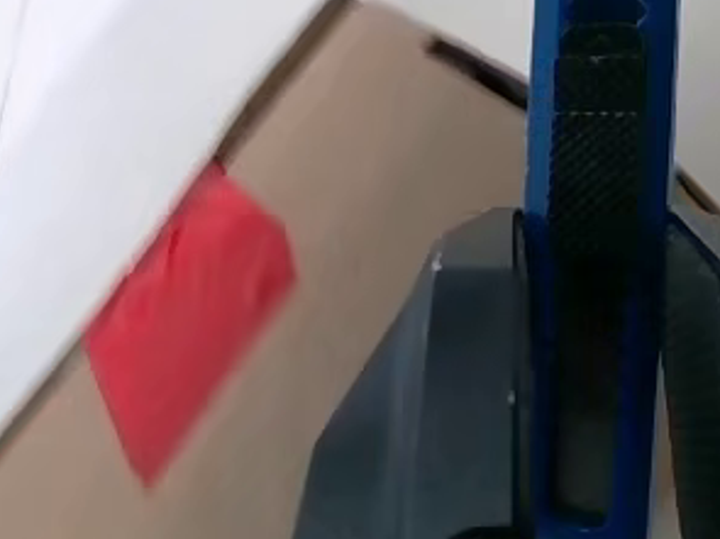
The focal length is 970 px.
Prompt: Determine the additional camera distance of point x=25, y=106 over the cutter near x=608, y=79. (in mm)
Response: roughly 408 millimeters

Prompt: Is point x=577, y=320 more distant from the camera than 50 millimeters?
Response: yes

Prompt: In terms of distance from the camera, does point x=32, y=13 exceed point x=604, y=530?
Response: yes

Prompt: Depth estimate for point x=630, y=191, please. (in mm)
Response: roughly 87 millimeters

